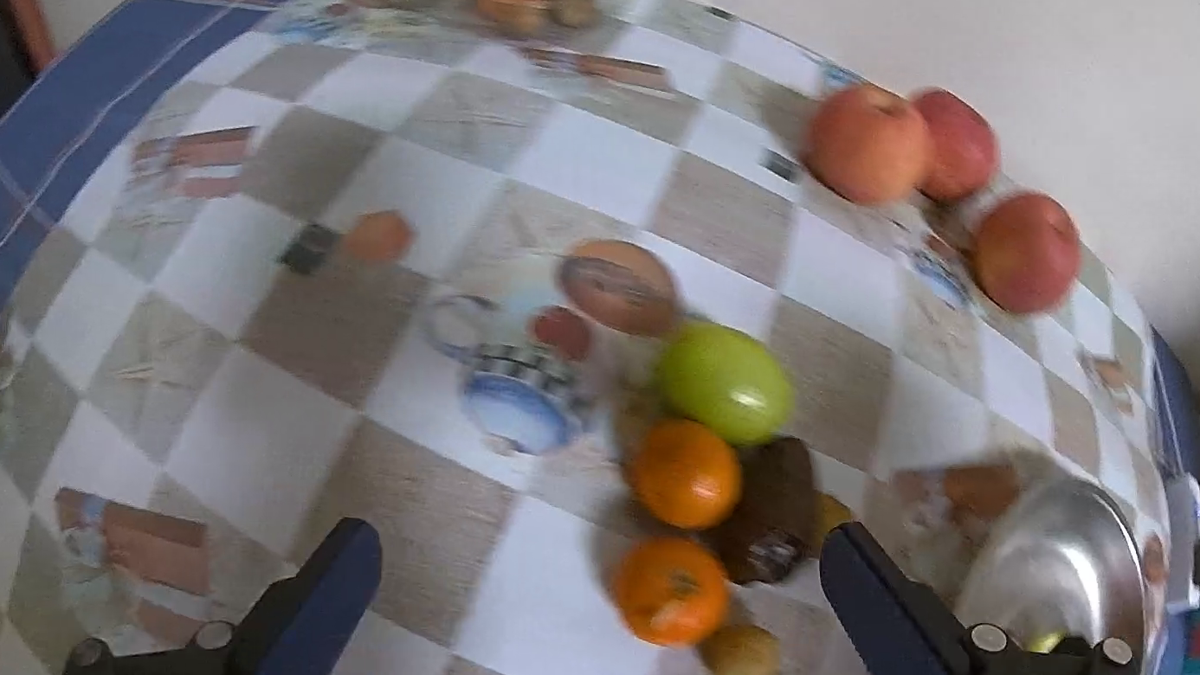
### Figure out whether the dark wrinkled date near (x=770, y=520) or the tabletop near (x=380, y=311) is nearer the camera. Tell me briefly.
The dark wrinkled date, I think.

### Planning a pinch grasp: is the green fruit near (x=723, y=382) narrower than the 6 centimeters finger gap? Reply YES or NO.
YES

### What is the direct line distance between the small yellowish fruit near (x=741, y=658) and the tabletop near (x=380, y=311)? Tell me briefly.
Around 17.8 centimeters.

### Compute the real length of the green fruit near (x=723, y=382). Tell me briefly.
5.2 centimeters end to end.

